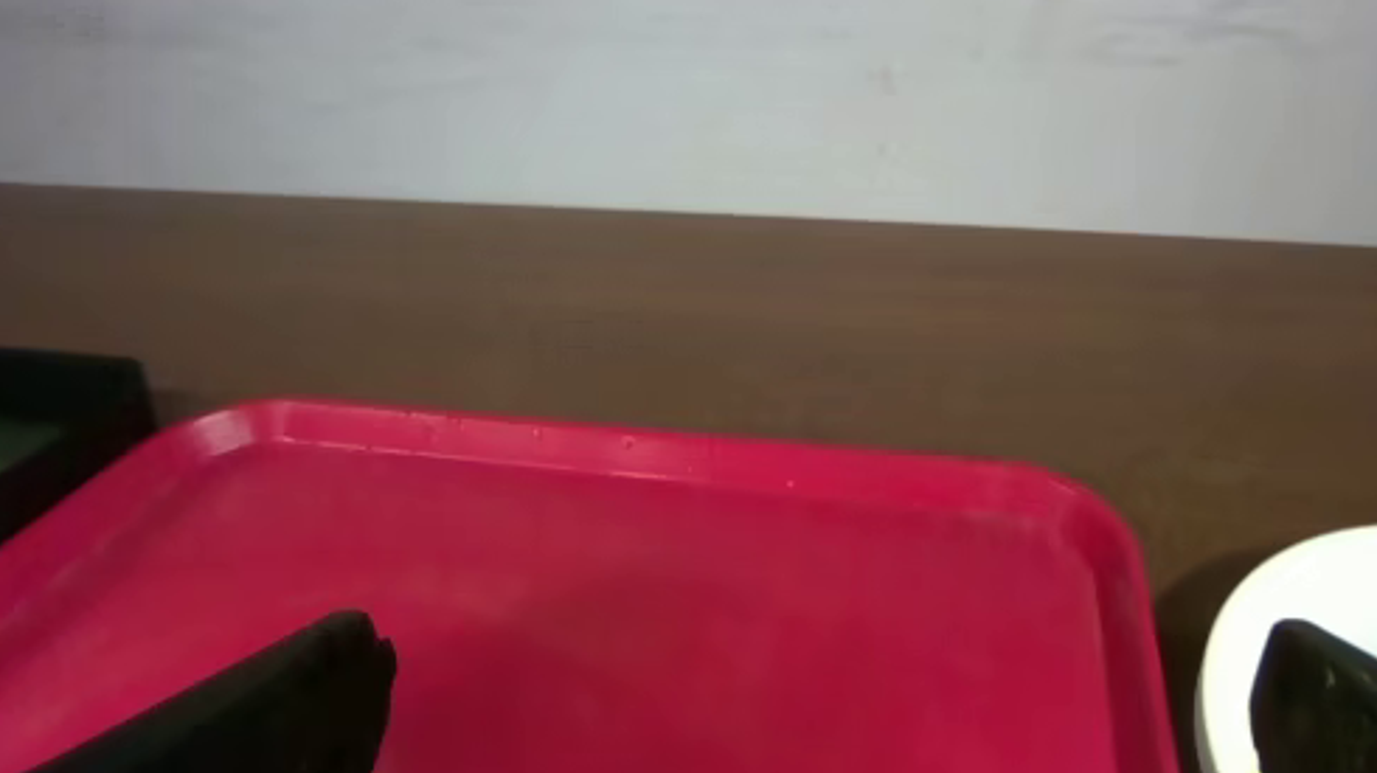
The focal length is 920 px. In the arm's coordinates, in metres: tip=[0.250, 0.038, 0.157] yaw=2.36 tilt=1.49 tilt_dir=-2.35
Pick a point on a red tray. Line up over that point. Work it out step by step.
Red tray: pixel (746, 639)
Going straight down, the gripper lands: below the image
Offset right in the image ≈ -0.028 m
Offset up in the image ≈ 0.152 m
Image right, in the arm's axes = (cos(yaw), sin(yaw)) = (cos(2.36), sin(2.36)) = (-0.710, 0.704)
Image up, in the arm's axes = (-sin(yaw), cos(yaw)) = (-0.704, -0.710)
Move = offset right × image right + offset up × image up = -0.028 × (-0.710, 0.704) + 0.152 × (-0.704, -0.710) = (-0.087, -0.128) m
Goal = tip + move = (0.250, 0.038) + (-0.087, -0.128) = (0.163, -0.090) m
Length of the move = √((-0.087)² + (-0.128)²) = 0.155 m
Lined up to begin with (within 0.02 m)? 0.155 ≥ 0.02, so no
